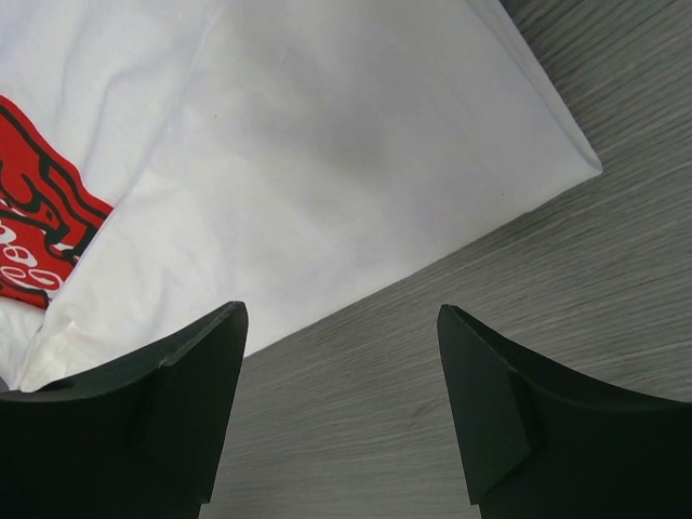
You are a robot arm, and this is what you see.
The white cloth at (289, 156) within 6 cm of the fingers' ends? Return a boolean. False
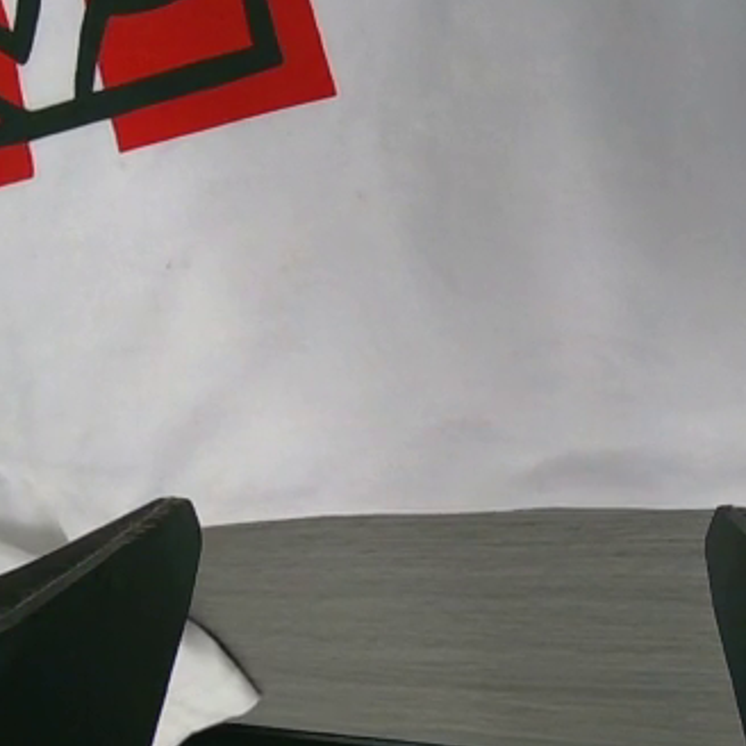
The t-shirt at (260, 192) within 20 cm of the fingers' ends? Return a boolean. True
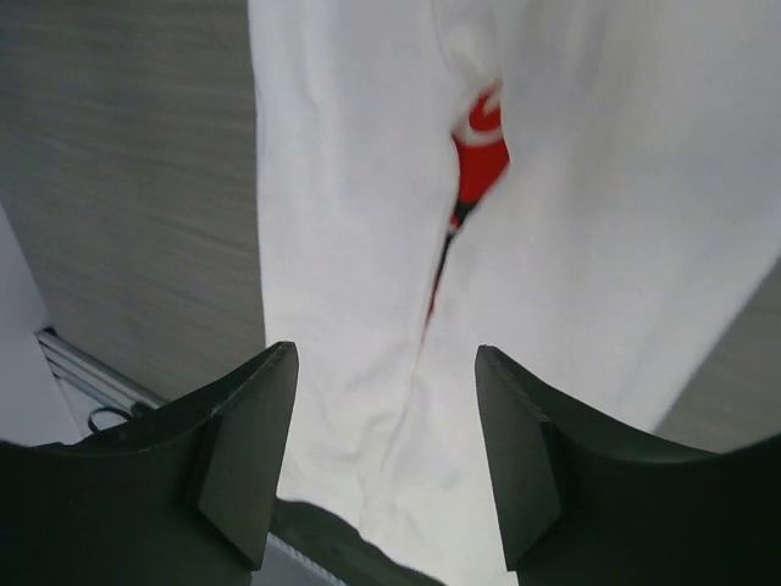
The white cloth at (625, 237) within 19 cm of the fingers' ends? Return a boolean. True
